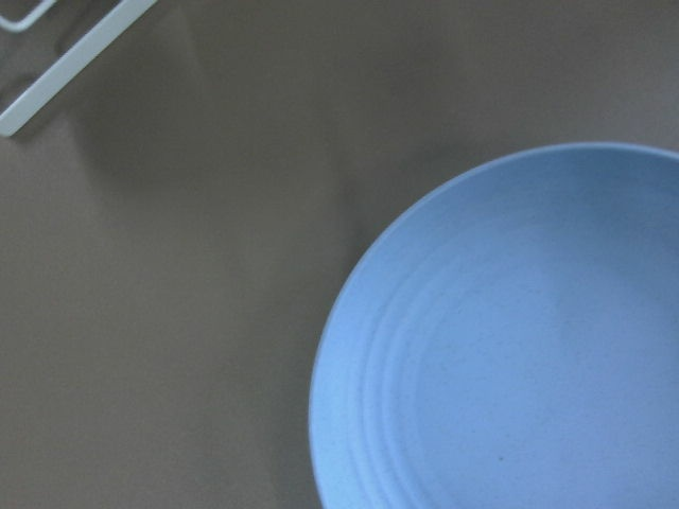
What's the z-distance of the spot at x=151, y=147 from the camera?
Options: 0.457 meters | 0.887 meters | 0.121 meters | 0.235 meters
0.235 meters
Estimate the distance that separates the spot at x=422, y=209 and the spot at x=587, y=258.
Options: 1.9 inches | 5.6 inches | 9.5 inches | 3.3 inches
3.3 inches
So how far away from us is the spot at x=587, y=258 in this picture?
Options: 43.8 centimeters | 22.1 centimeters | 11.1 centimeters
22.1 centimeters
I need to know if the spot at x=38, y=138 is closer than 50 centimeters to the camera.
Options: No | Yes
Yes
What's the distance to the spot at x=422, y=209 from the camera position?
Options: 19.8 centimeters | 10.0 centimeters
19.8 centimeters
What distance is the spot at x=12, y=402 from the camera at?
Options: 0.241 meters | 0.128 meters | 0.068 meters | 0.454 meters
0.241 meters
